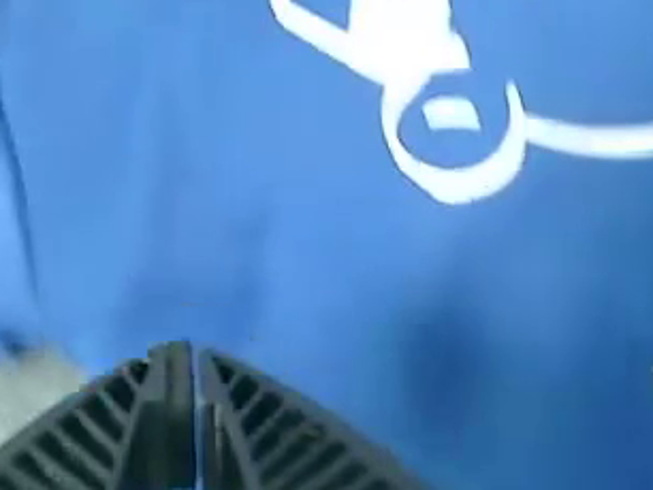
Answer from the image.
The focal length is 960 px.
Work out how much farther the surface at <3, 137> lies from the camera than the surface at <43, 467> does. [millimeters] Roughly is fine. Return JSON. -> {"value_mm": 170}
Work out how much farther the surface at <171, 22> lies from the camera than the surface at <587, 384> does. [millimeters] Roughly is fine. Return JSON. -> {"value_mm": 48}
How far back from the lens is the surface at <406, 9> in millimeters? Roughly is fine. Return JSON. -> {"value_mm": 205}
